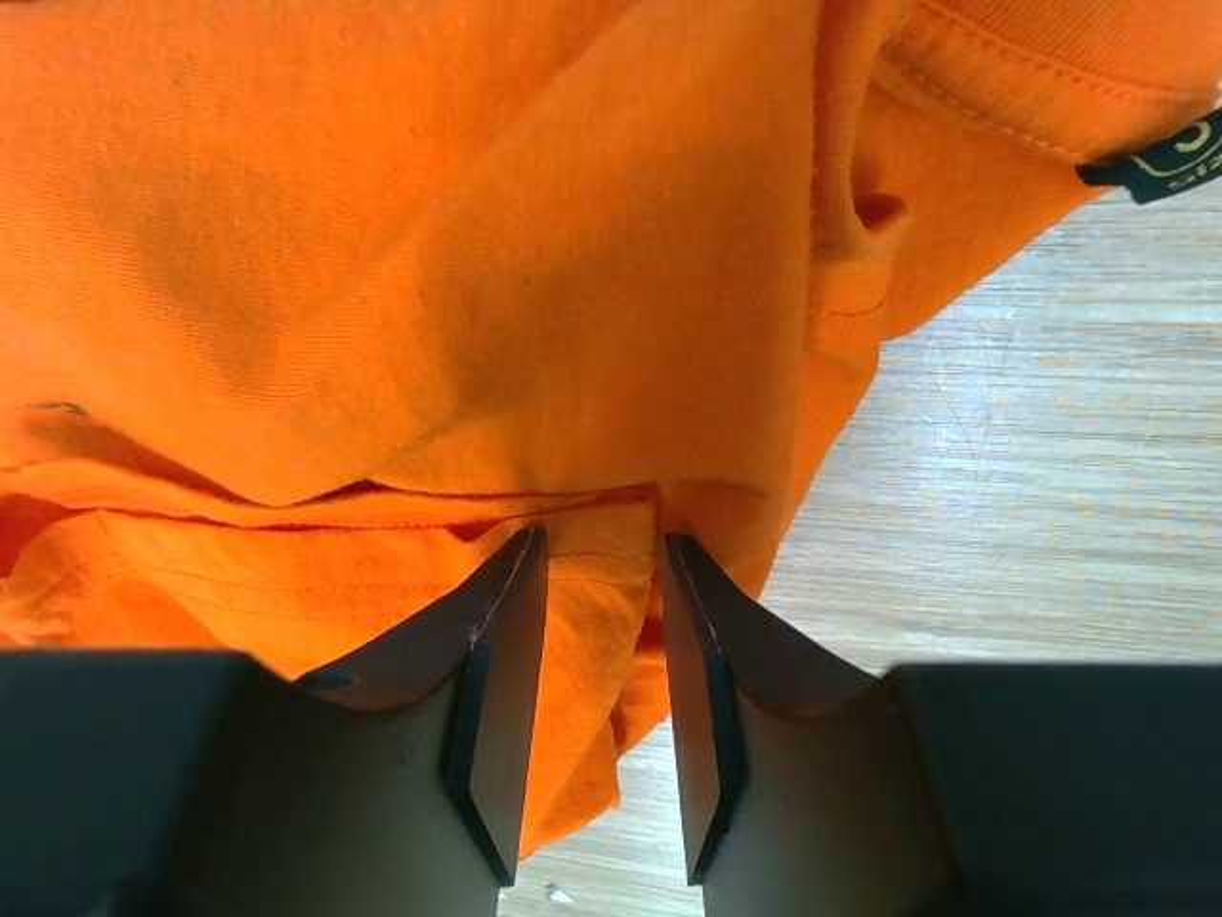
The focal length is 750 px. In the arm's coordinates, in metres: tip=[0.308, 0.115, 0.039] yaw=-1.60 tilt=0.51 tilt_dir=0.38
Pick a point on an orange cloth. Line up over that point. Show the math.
Orange cloth: pixel (379, 285)
Where the gripper would land: (602, 543)
Offset right in the picture ≈ -0.019 m
Offset up in the picture ≈ 0.058 m
Picture right, in the arm's axes = (cos(yaw), sin(yaw)) = (cos(-1.60), sin(-1.60)) = (-0.029, -1.000)
Picture up, in the arm's axes = (-sin(yaw), cos(yaw)) = (1.000, -0.029)
Move = offset right × picture right + offset up × picture up = -0.019 × (-0.029, -1.000) + 0.058 × (1.000, -0.029) = (0.059, 0.017) m
New position = tip + move = (0.308, 0.115) + (0.059, 0.017) = (0.367, 0.132) m
Length of the move = √(0.059² + 0.017²) = 0.061 m
Lined up before the move (within 0.02 m)? 0.061 ≥ 0.02, so no
